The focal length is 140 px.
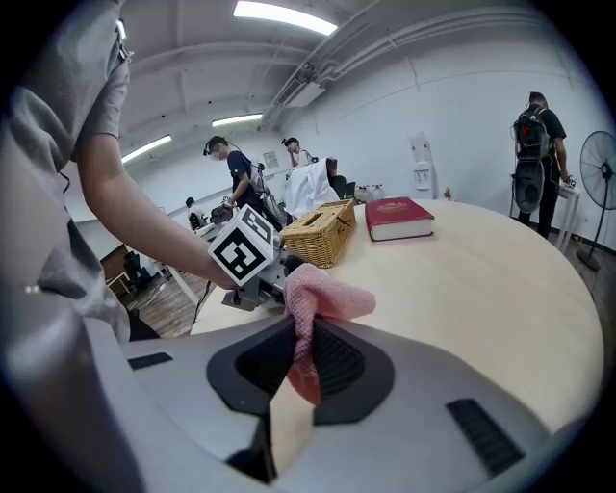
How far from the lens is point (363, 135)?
2.426m

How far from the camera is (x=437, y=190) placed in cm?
187.8

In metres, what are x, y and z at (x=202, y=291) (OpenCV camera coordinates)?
(-1.607, 0.720, 1.872)

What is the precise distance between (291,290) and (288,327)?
26mm

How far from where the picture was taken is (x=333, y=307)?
10.3 cm

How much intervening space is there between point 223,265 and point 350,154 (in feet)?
11.667

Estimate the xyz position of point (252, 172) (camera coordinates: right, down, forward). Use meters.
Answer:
(-0.590, -0.760, 1.402)

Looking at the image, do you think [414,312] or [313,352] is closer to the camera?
[313,352]

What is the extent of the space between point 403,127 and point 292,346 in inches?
123.08

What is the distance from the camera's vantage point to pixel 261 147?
4.040 metres

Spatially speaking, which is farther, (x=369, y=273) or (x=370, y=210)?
(x=370, y=210)

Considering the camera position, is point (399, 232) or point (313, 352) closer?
point (313, 352)

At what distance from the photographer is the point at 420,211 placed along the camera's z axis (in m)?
0.351

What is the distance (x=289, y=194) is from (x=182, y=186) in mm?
4071

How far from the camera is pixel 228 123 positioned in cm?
302.8

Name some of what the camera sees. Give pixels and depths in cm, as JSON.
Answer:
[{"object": "cloth", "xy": [326, 296], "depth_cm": 10.2}]

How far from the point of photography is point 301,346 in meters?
0.092

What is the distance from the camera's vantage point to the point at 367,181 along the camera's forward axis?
2894mm
